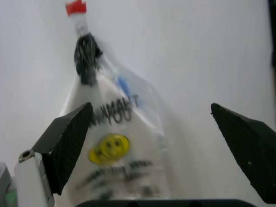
- Say the depth of the surface at x=135, y=124. Round it.
- I'd say 0.38 m.
- Say the depth of the hanging bag near x=111, y=143. Round it.
- I'd say 0.42 m.
- Say the depth of the surface at x=173, y=134. Round it.
- I'd say 0.44 m.
- Say the depth of the surface at x=45, y=150. Round it.
- I'd say 0.07 m.
- Say the depth of the surface at x=46, y=95. Round it.
- I'd say 0.44 m.
- Say the depth of the surface at x=67, y=71. Round it.
- I'd say 0.43 m.
- What's the 3D distance the hanging bag near x=111, y=143 to the surface at x=173, y=134? Round it.
- About 0.19 m, straight-line.
- Need depth of the surface at x=133, y=28 from the camera. Round it.
- About 0.41 m.
